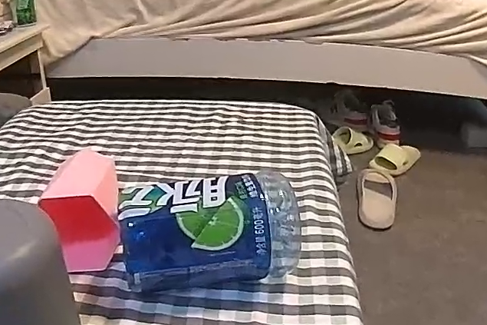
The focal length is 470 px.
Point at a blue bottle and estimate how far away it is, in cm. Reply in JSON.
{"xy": [224, 228], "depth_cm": 28.1}
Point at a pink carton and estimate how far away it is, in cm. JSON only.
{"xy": [80, 197], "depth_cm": 31.0}
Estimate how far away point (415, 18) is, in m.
1.299
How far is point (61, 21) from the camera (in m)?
1.569
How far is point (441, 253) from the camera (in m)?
1.095
